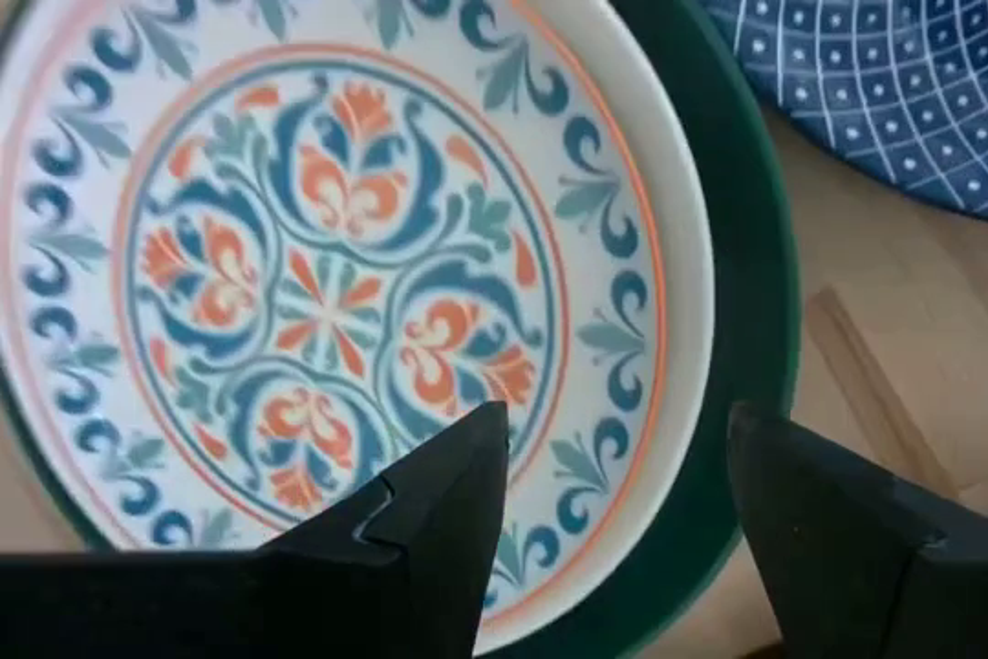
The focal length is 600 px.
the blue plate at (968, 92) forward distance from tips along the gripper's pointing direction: 0.060m
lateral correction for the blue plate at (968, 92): right
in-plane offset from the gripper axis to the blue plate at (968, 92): 0.085m to the right, then 0.058m up
